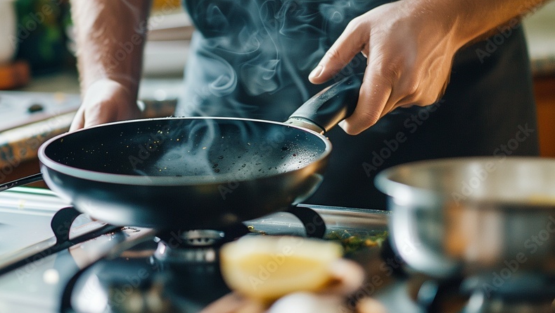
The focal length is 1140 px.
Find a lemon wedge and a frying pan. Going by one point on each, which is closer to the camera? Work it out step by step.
Lemon wedge: at (278, 266), depth ~ 80.8 cm
Frying pan: at (198, 164), depth ~ 106.7 cm
Comparison: 80.8 < 106.7
Closer to the camera: lemon wedge
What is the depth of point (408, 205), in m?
0.804
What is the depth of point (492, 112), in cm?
128.3
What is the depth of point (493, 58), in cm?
128.4
